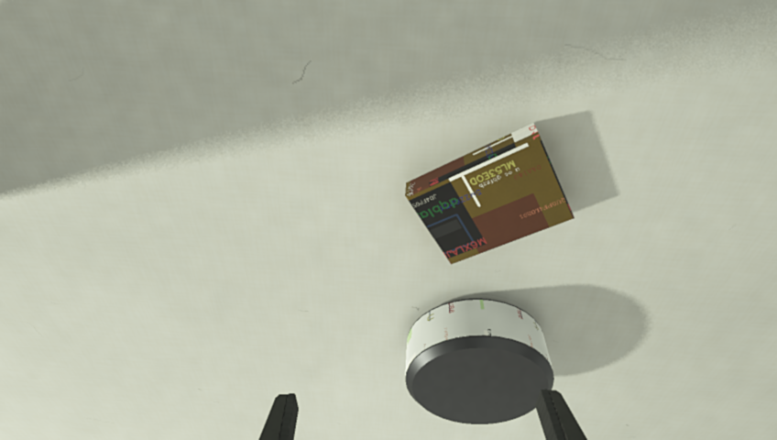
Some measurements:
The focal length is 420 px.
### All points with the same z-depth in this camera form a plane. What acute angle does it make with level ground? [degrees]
37

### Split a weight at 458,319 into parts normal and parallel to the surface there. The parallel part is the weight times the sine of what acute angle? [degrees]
90

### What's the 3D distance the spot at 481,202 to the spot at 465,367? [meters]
0.097

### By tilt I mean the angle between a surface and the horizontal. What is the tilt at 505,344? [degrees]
47

